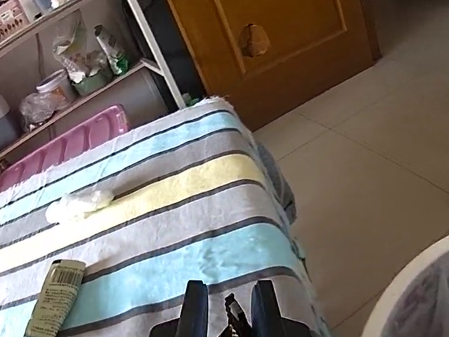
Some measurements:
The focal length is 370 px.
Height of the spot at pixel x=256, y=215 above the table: 0.0 cm
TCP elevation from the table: 7.7 cm
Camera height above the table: 18.2 cm
